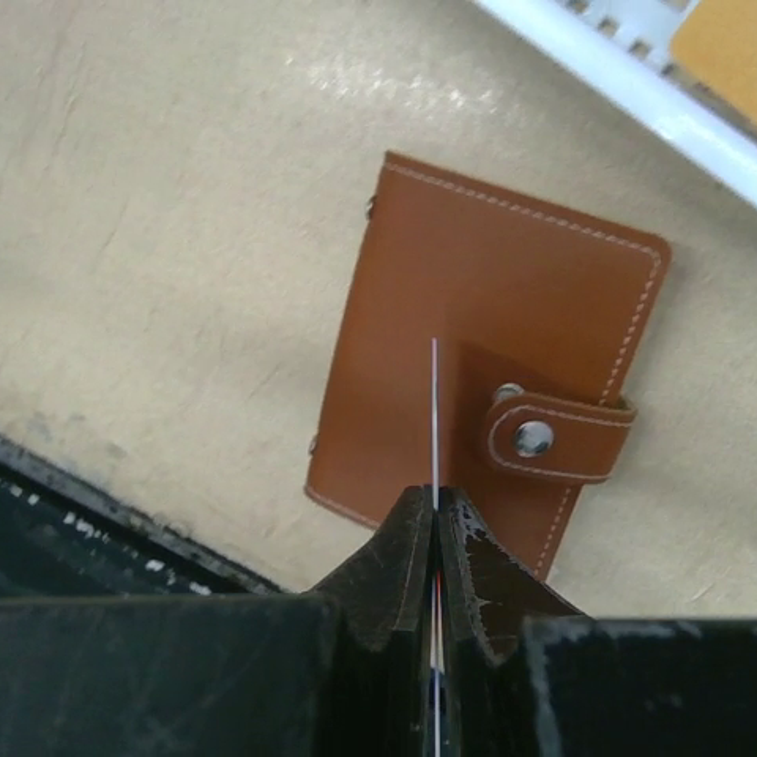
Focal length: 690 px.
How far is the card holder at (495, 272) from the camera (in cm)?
18.7
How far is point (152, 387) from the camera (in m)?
0.236
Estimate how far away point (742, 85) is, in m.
0.129
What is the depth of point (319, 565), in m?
0.233
